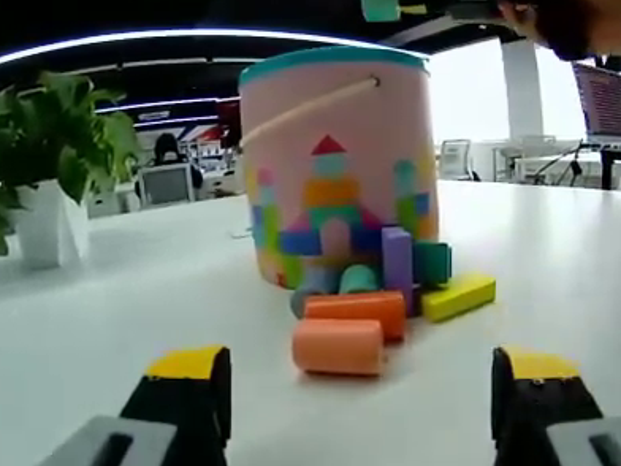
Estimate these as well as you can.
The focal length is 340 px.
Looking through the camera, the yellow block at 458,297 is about 21.2 cm away.
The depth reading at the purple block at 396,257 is 22.1 cm.
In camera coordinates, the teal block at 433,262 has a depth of 22.5 cm.
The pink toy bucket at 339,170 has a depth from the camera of 25.5 cm.
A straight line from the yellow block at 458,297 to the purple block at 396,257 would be 5.2 cm long.
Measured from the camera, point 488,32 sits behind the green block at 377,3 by 341.7 cm.
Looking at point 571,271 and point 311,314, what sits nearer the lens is point 311,314.
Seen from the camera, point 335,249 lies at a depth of 27.1 cm.
